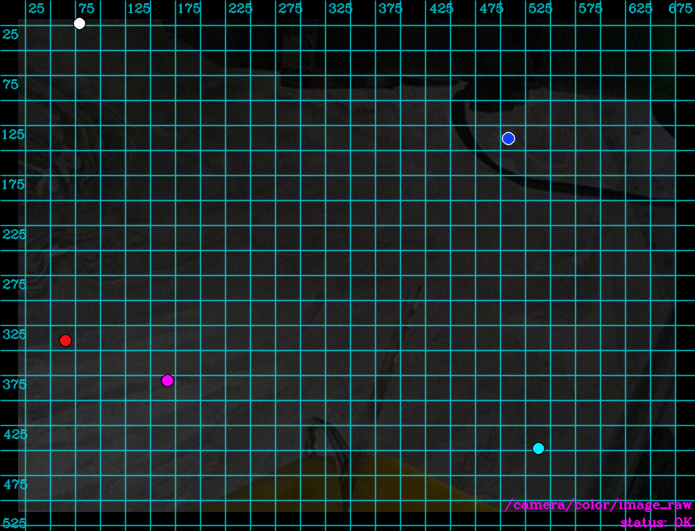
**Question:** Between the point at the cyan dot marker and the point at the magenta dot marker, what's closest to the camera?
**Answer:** the point at the magenta dot marker

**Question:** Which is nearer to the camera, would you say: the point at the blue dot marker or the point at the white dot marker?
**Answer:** the point at the white dot marker

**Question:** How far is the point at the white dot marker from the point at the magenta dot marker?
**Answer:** 13.0 centimeters

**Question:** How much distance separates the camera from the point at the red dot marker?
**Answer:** 21.4 centimeters

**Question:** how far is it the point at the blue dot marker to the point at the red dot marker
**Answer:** 36.6 centimeters

